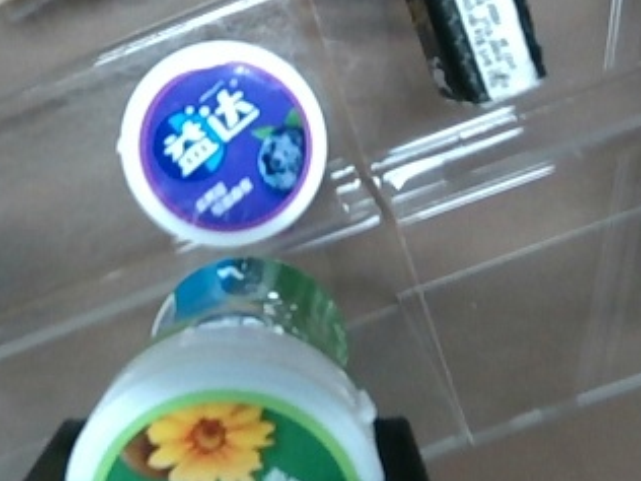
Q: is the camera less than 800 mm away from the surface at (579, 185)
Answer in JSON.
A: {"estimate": true}
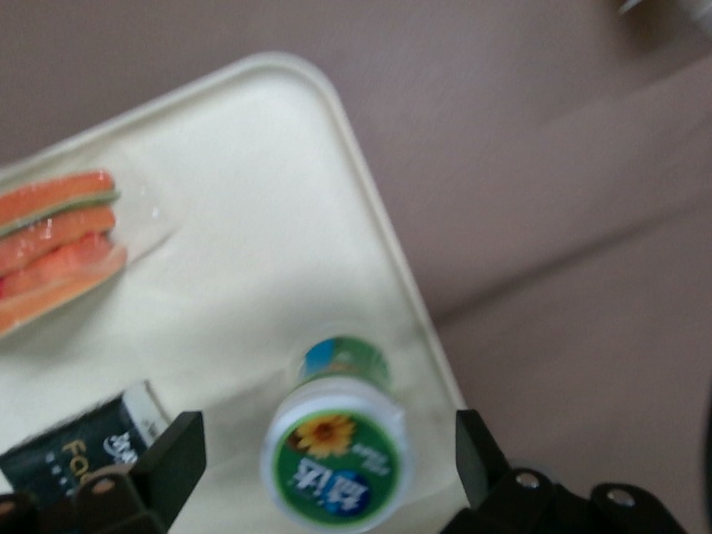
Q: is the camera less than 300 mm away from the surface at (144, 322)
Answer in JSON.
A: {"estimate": true}
